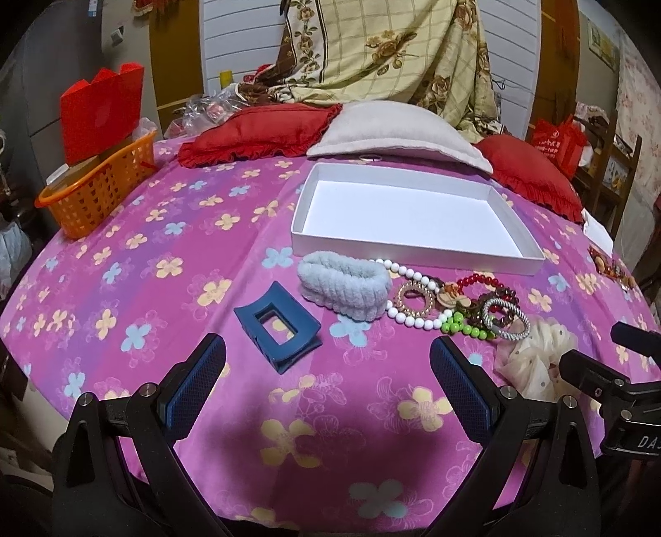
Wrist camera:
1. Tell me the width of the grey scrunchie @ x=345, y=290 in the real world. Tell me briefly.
About 5.1 centimeters.
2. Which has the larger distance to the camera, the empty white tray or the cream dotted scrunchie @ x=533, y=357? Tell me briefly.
The empty white tray is more distant.
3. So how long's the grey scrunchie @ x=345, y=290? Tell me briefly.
It comes to about 8.0 centimeters.
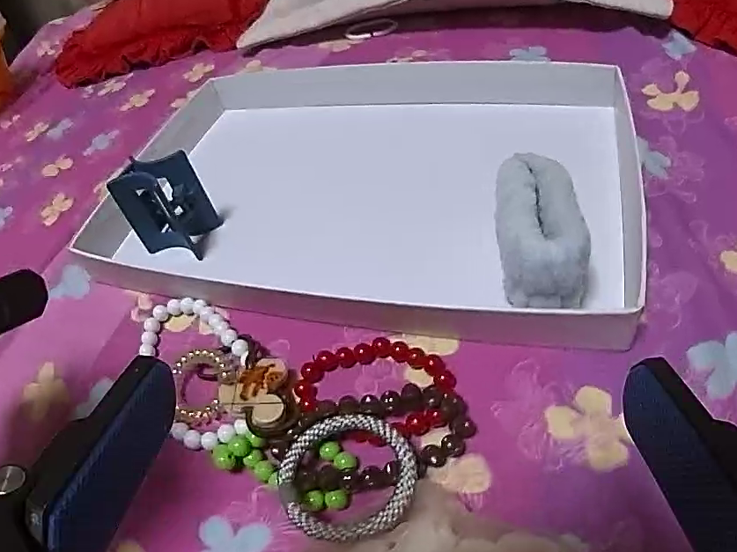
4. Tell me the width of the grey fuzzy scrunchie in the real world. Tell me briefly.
About 4.2 centimeters.
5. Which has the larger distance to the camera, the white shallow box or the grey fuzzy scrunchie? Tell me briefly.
The white shallow box is more distant.
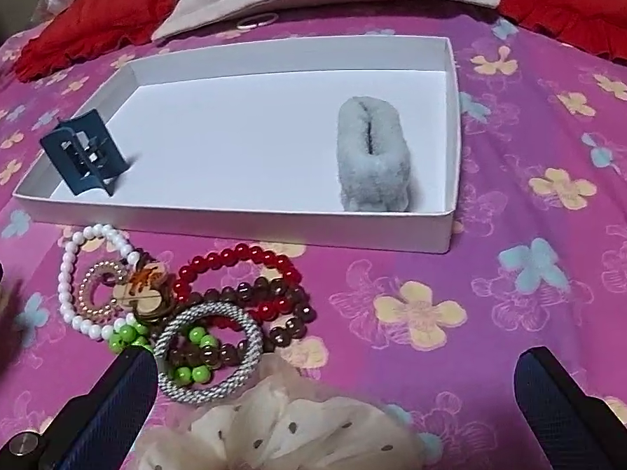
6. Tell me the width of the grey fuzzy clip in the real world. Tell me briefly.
About 3.9 centimeters.
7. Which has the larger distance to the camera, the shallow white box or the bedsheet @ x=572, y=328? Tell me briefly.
The shallow white box is more distant.
